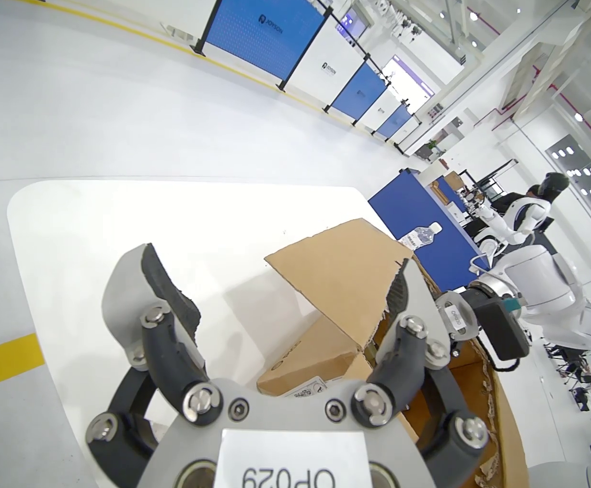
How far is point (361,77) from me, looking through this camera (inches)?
~160.7in.

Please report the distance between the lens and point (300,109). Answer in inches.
~137.5in.

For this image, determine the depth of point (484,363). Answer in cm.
~37.2cm.

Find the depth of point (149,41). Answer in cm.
~186.1cm.

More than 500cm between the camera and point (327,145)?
Nope.

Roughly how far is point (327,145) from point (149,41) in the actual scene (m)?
~2.264m.

